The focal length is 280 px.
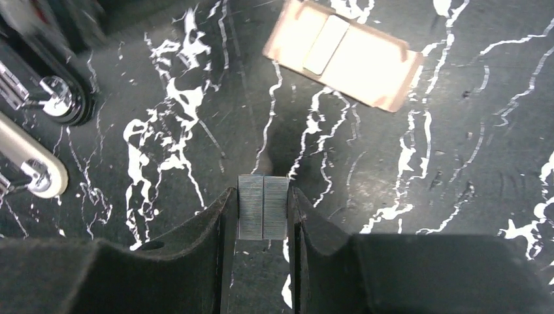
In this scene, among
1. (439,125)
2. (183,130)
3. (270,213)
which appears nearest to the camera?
(270,213)

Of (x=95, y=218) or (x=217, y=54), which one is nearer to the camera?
(x=217, y=54)

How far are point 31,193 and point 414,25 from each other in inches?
12.87

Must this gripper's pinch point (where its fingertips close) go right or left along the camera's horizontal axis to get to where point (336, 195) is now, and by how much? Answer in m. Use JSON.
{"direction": "right", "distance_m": 0.049}

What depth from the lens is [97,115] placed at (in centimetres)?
21.8

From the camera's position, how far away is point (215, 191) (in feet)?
0.708

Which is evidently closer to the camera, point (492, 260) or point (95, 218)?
point (492, 260)

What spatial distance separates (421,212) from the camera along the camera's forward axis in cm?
19.4

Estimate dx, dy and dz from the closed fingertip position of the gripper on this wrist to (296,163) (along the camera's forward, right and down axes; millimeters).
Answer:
(51, 21, -15)

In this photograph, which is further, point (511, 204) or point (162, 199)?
point (162, 199)

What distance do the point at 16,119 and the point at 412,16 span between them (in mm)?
307

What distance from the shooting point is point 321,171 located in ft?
0.653

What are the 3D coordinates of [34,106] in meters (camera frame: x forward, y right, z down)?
(0.194, -0.168, -0.037)

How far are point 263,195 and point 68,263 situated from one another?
115 millimetres

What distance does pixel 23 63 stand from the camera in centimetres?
19.5

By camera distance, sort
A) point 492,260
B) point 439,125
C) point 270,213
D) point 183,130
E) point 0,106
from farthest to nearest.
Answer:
point 0,106, point 183,130, point 439,125, point 270,213, point 492,260

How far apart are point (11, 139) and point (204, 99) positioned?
168 mm

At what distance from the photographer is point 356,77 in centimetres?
17.7

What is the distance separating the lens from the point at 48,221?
0.249 meters

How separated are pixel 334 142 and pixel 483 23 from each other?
110mm

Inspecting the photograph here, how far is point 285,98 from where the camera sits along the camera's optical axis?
19.2cm

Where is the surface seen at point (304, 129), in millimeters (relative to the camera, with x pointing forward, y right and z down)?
(195, 18, -21)

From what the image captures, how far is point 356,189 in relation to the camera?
198mm

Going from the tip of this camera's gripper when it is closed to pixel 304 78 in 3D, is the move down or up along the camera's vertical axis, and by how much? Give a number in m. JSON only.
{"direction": "up", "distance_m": 0.071}

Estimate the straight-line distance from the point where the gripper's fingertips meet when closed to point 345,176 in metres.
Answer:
0.073

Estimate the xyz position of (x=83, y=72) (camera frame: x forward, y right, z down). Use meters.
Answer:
(0.211, -0.147, -0.066)

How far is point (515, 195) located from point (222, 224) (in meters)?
0.193
